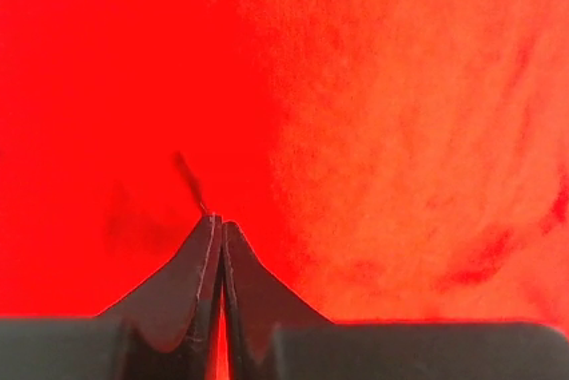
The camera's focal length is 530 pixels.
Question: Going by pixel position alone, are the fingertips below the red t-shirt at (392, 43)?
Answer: yes

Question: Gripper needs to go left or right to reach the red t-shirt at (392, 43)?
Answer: right

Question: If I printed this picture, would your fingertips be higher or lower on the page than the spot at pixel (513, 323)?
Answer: higher

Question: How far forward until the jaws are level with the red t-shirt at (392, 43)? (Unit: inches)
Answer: 2

